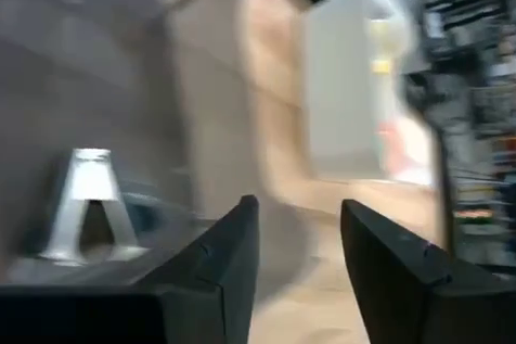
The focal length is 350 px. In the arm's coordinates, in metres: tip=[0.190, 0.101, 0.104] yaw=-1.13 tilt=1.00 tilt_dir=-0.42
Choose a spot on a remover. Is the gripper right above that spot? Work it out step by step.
Remover: at (84, 208)
Spot straight below the gripper: (120, 220)
Gap right in the picture: about -0.022 m
Gap up in the picture: about 0.005 m
Picture right, in the arm's axes = (cos(yaw), sin(yaw)) = (cos(-1.13), sin(-1.13)) = (0.427, -0.904)
Picture up, in the arm's axes = (-sin(yaw), cos(yaw)) = (0.904, 0.427)
Move = gap right * picture right + gap up * picture up = -0.022 * (0.427, -0.904) + 0.005 * (0.904, 0.427) = (-0.005, 0.022) m
Goal = tip + move = (0.190, 0.101) + (-0.005, 0.022) = (0.185, 0.123) m
Distance to move = sqrt((-0.005)^2 + 0.022^2) = 0.023 m
Lined up (within 0.02 m)? 0.023 >= 0.02, so no
